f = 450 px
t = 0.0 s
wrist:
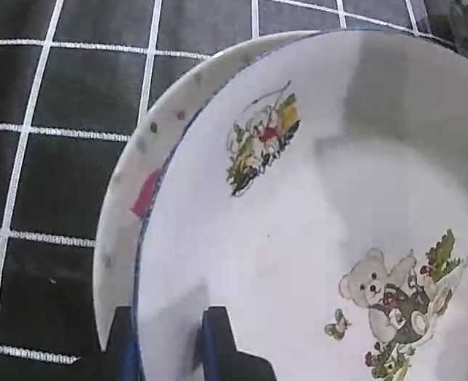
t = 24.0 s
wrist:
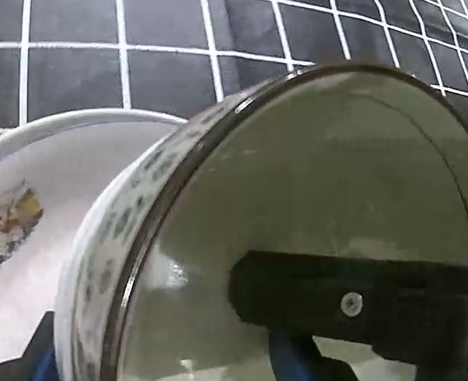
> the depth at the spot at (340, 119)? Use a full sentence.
From the lens, the spot at (340, 119) is about 0.114 meters away.
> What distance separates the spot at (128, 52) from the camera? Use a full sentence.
The depth of the spot at (128, 52) is 0.226 meters.
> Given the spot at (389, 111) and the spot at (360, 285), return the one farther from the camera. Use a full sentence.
Of the two, the spot at (389, 111) and the spot at (360, 285), the farther is the spot at (389, 111).
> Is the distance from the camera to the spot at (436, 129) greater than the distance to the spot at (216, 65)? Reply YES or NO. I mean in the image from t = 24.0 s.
NO
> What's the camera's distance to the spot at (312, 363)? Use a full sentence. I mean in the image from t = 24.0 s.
The range from the camera to the spot at (312, 363) is 0.098 meters.
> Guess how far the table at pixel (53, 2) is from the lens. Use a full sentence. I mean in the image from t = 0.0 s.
The distance between the lens and the table at pixel (53, 2) is 0.211 meters.
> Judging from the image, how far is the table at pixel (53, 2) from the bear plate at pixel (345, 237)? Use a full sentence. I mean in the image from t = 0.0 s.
The straight-line distance between the table at pixel (53, 2) and the bear plate at pixel (345, 237) is 0.186 meters.
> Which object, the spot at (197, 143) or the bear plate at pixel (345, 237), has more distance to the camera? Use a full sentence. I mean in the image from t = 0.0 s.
Given the spot at (197, 143) and the bear plate at pixel (345, 237), the farther one from the lens is the bear plate at pixel (345, 237).
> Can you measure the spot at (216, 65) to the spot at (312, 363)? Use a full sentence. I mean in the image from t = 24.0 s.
Between the spot at (216, 65) and the spot at (312, 363), the distance is 0.189 meters.
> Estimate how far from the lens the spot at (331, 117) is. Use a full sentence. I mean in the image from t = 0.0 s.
Seen from the camera, the spot at (331, 117) lies at a depth of 0.162 meters.
